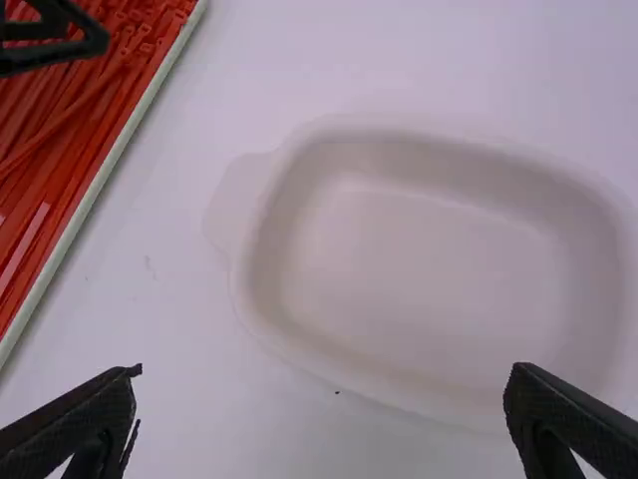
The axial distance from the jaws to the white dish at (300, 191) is 6 in.
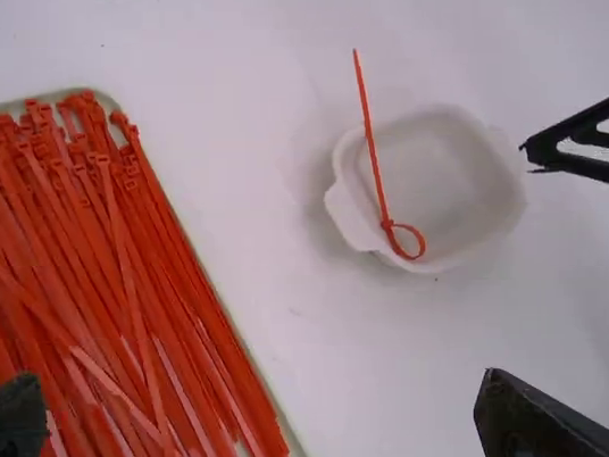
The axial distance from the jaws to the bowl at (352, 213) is 10 in.
